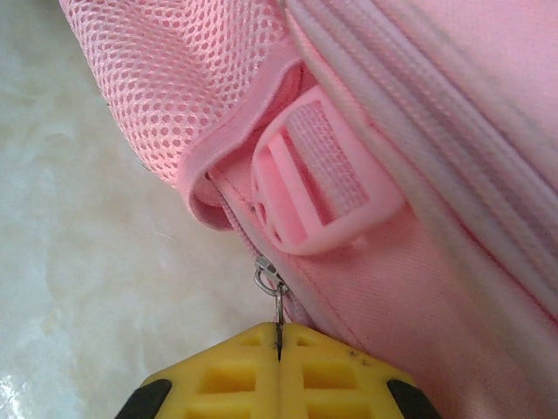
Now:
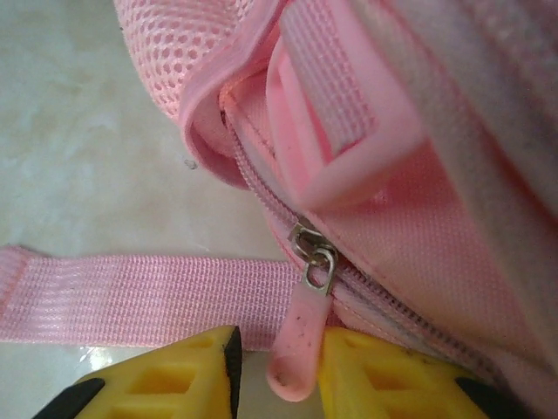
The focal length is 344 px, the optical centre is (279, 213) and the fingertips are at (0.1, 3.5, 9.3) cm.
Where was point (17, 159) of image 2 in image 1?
out of view
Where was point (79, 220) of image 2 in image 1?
[43, 219]
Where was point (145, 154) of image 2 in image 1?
[103, 158]
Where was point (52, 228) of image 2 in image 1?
[16, 226]
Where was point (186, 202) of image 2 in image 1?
[145, 200]
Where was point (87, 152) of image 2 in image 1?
[46, 157]
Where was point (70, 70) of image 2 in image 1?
[21, 82]
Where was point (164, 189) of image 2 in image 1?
[124, 189]
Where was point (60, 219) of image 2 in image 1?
[23, 219]
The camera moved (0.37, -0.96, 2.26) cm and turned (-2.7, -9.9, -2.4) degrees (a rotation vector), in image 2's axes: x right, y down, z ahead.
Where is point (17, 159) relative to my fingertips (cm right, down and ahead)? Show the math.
Match in image 1: out of view, so can't triangulate
Estimated depth ~ 12.7 cm
Right of the camera = (x - centre x) * depth / focal length = (17 - 279) * 12.7 / 344 = -9.7 cm
Down from the camera = (y - centre y) * depth / focal length = (159 - 213) * 12.7 / 344 = -2.0 cm
Offset = (right, down, depth) - fingertips = (-9.7, -2.0, 12.7) - (0.1, 3.5, 9.3) = (-9.8, -5.5, 3.4) cm
Is that point where the fingertips would close? no
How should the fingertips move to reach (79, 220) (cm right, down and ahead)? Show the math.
Match in image 1: (43, 219)
Lens distortion: small
With the camera's turn undone = (43, 219) rotated by (2.7, 9.9, 2.4) degrees = (122, 195)
Disparity in x = 122 - 79 = 43 px
Pixels from centre = 122 - 279 = -157 px
Depth = (focal length * move right - pixels from centre * move ahead) / disparity = (344 * 0.37 - (-157) * 2.26) / 43 = (127.28 - (-354.82)) / 43 = 482.1 / 43 = 11.2 cm
Right of the camera = (x - centre x) * depth / focal length = (79 - 279) * 11.2 / 344 = -6.5 cm
Down from the camera = (y - centre y) * depth / focal length = (220 - 213) * 11.2 / 344 = 0.2 cm
Offset = (right, down, depth) - fingertips = (-6.5, 0.2, 11.2) - (0.1, 3.5, 9.3) = (-6.6, -3.3, 1.9) cm
Is that point where the fingertips would close? no
